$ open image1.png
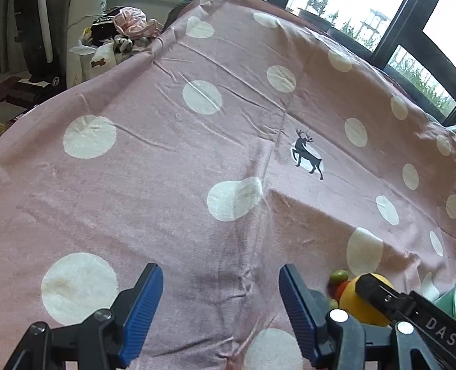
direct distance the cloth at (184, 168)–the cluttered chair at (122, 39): 0.423 m
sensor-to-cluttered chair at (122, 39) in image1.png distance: 0.454 m
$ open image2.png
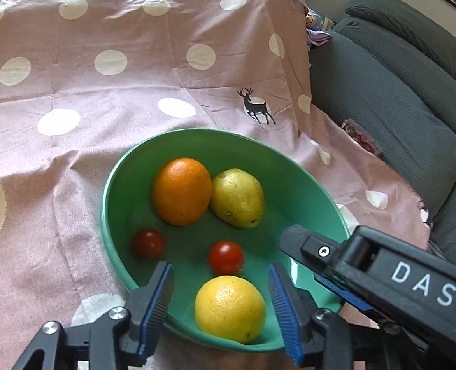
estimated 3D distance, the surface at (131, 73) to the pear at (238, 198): 0.352 m
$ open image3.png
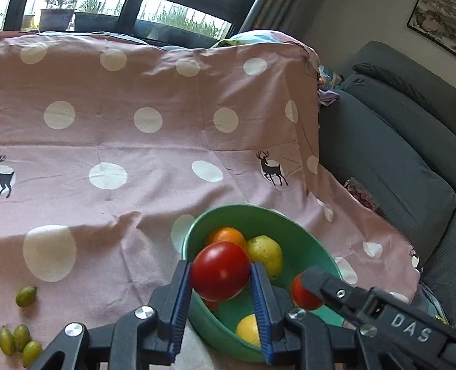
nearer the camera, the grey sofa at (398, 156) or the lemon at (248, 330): the lemon
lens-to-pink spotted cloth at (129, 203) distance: 0.332 m
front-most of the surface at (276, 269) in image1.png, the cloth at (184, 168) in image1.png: the surface at (276, 269) in image1.png
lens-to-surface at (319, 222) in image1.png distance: 0.265 m
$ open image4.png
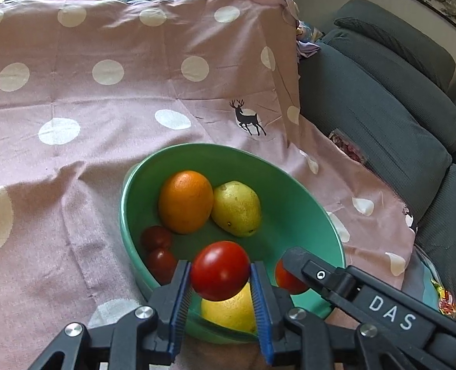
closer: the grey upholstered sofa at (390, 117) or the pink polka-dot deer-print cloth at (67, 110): the pink polka-dot deer-print cloth
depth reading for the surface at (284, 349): 0.061 m
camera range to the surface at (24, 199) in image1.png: 0.177 m
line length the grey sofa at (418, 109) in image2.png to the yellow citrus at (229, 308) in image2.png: 0.763 m
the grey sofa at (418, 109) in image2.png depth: 0.526 m
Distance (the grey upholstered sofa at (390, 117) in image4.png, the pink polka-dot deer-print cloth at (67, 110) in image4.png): 0.813 m
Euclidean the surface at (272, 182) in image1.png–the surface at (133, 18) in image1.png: 0.562 m
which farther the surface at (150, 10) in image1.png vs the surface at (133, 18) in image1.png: the surface at (150, 10) in image1.png
